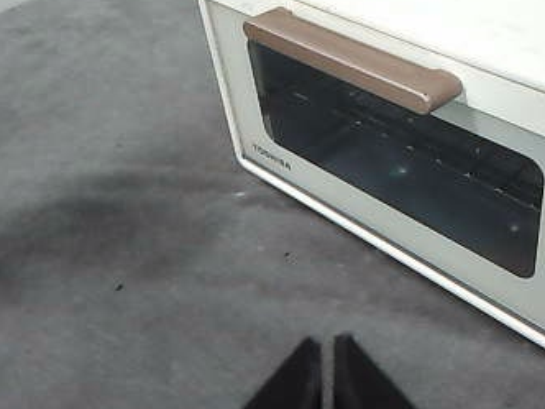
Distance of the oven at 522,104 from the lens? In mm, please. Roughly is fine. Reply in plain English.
The oven at 522,104 sits 334 millimeters from the camera.
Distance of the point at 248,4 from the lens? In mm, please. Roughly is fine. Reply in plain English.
The point at 248,4 sits 459 millimeters from the camera.
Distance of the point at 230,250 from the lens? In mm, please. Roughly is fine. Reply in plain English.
The point at 230,250 sits 556 millimeters from the camera.
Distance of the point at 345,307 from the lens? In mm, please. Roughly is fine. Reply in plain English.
The point at 345,307 sits 499 millimeters from the camera.
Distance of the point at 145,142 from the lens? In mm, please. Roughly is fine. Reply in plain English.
The point at 145,142 sits 674 millimeters from the camera.
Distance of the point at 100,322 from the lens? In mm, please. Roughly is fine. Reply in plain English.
The point at 100,322 sits 525 millimeters from the camera.
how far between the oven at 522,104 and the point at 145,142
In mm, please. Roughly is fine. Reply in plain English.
The Euclidean distance from the oven at 522,104 to the point at 145,142 measures 410 millimeters.
